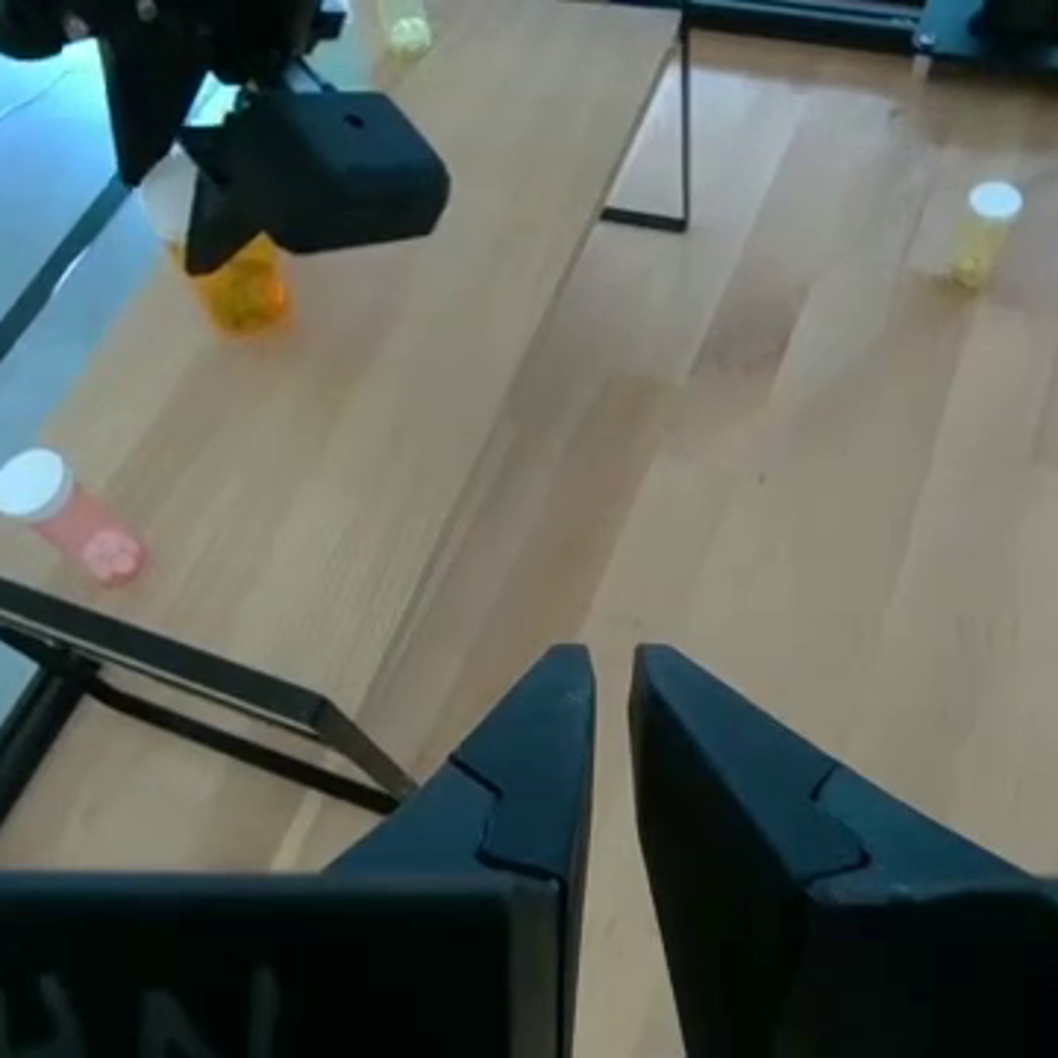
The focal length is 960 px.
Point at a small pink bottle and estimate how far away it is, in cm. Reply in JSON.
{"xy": [42, 498], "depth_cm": 32.4}
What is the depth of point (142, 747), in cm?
50.1
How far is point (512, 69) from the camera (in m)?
0.484
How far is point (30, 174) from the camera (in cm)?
198.2
